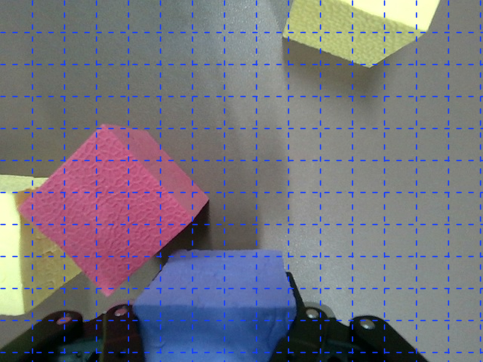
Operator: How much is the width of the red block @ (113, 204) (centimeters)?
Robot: 7.6 centimeters wide.
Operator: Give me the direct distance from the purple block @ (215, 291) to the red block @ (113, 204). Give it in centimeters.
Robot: Best guess: 6.2 centimeters.
